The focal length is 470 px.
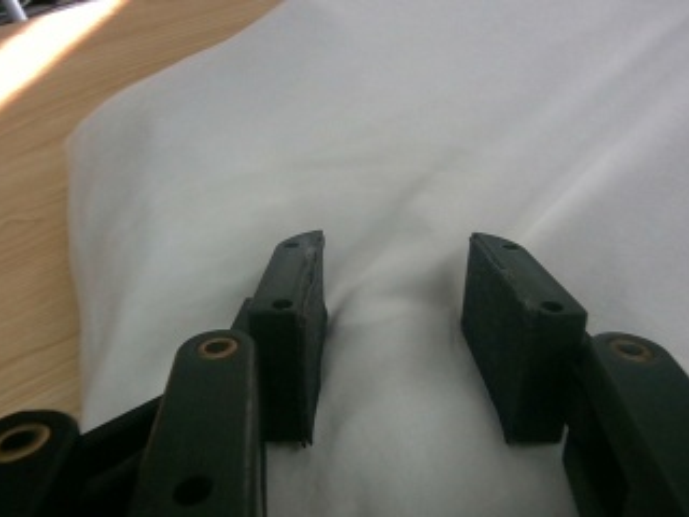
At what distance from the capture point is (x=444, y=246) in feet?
0.491

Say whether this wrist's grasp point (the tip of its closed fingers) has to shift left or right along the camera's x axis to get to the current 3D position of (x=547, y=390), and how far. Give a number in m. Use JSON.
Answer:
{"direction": "right", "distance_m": 0.022}

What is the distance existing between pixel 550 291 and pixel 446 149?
120 millimetres

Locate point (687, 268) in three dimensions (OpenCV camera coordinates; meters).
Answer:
(0.108, 0.003, 0.144)

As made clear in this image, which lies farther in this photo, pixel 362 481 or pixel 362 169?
pixel 362 169

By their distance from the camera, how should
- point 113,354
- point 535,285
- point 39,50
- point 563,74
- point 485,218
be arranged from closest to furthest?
1. point 535,285
2. point 113,354
3. point 485,218
4. point 563,74
5. point 39,50

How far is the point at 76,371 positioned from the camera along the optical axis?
15.1cm

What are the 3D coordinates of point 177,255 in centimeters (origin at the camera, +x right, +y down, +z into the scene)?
(-5.4, -0.1, 15.2)

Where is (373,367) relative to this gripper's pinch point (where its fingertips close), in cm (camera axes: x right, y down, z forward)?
(-0.5, 1.8, -0.5)

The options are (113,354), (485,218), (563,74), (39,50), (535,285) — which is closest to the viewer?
(535,285)

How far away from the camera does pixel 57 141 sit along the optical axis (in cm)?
22.8

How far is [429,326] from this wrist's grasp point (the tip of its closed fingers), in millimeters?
15

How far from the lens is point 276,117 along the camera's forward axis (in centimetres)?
20.6

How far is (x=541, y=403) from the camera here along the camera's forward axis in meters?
0.078

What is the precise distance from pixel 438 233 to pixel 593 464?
3.87 inches

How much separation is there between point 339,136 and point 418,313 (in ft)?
0.329

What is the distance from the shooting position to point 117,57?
0.280 m

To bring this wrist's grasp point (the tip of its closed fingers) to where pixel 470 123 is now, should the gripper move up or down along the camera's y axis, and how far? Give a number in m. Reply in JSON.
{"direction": "up", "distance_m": 0.065}

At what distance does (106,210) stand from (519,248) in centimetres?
15.2

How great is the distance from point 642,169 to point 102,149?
22.0 centimetres

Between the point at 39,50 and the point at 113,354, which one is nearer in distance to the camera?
the point at 113,354

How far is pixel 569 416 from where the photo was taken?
2.96 inches

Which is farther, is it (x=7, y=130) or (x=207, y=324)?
(x=7, y=130)

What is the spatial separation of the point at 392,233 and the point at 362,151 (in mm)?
47

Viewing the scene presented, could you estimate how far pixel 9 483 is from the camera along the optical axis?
0.052 m

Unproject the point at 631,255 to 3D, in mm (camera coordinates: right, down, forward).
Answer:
(94, -1, 150)

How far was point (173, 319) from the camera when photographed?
134 millimetres
